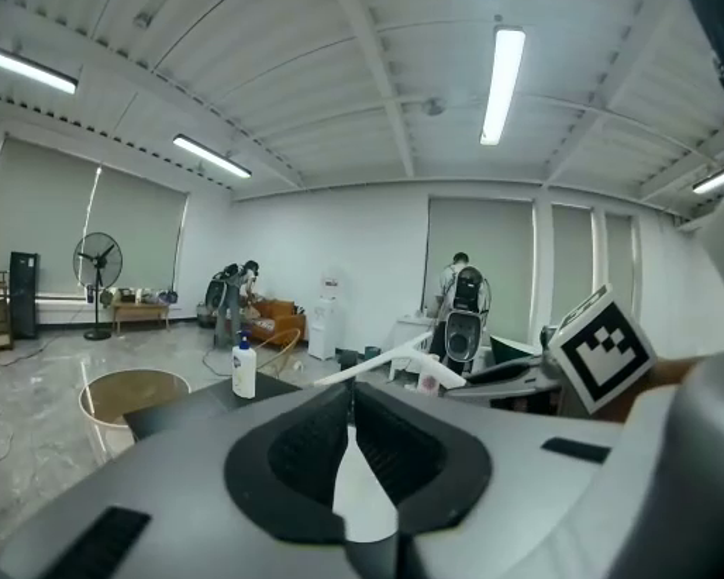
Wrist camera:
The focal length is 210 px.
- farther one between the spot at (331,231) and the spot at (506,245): the spot at (331,231)
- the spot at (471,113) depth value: 154 centimetres
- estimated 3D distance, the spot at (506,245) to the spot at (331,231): 255 centimetres
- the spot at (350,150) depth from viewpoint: 240 centimetres
